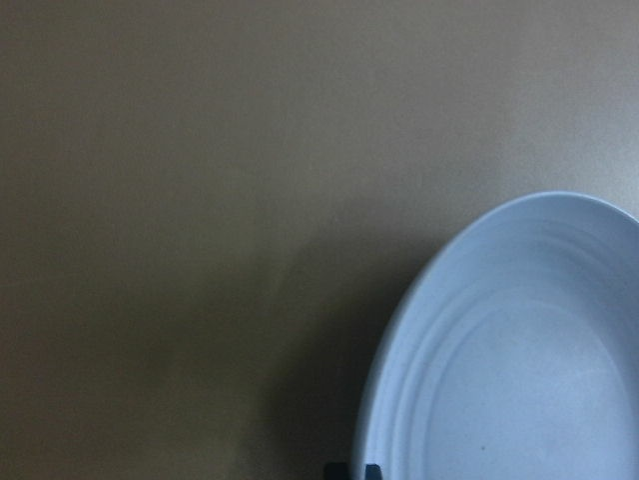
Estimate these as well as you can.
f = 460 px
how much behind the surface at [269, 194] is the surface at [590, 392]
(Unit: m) Around 0.038 meters.
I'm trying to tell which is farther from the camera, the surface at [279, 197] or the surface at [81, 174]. The surface at [279, 197].
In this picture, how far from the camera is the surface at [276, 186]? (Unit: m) Around 0.190 meters.
